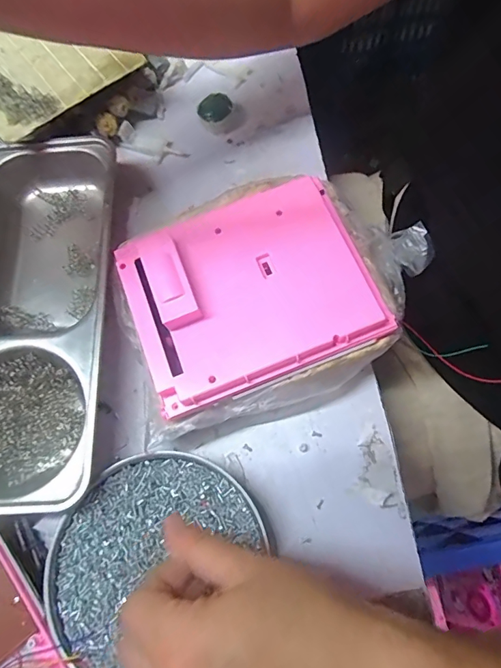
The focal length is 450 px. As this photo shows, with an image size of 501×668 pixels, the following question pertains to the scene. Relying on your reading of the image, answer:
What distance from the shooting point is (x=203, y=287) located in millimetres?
298

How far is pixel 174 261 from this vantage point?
11.61 inches

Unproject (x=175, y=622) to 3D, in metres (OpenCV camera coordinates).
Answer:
(-0.033, 0.126, 0.201)

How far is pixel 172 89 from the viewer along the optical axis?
42.5cm

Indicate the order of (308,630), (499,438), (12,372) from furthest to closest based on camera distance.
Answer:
(499,438) → (12,372) → (308,630)

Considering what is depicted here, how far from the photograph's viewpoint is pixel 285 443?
322 mm

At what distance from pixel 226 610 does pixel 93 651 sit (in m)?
0.127

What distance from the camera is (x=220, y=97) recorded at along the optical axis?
0.396m

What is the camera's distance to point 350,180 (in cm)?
48.0

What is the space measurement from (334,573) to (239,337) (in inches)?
6.41

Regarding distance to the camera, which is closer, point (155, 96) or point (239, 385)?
point (239, 385)

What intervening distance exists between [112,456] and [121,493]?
0.105 feet

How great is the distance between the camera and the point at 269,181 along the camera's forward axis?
336mm

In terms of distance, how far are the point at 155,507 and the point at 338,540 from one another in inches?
4.82

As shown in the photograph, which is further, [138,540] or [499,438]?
[499,438]

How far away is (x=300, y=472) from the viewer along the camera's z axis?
316 mm

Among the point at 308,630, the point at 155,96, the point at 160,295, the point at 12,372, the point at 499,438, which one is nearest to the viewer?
the point at 308,630

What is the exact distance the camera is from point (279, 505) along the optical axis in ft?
1.016

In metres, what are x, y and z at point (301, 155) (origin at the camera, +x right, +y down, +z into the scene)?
(0.045, -0.159, 0.393)

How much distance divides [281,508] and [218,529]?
0.044 m

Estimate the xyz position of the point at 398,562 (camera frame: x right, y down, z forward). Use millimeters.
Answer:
(95, 147, 291)

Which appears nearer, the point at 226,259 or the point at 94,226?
the point at 226,259

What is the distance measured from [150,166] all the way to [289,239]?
17.2cm
